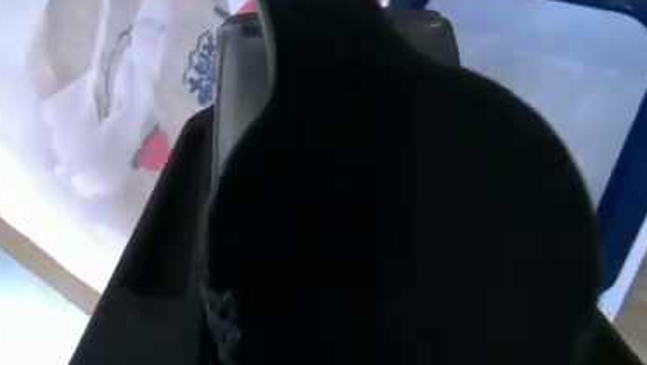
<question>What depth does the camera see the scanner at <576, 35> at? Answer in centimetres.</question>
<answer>14.8 centimetres</answer>
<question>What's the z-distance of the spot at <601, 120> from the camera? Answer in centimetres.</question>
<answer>14.9 centimetres</answer>
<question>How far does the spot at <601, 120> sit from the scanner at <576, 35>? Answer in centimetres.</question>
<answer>2.2 centimetres</answer>
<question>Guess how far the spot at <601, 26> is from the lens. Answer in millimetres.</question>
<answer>145 millimetres</answer>
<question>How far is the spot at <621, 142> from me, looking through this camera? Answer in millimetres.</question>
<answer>148 millimetres</answer>
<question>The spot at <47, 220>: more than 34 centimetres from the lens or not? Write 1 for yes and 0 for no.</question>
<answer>0</answer>
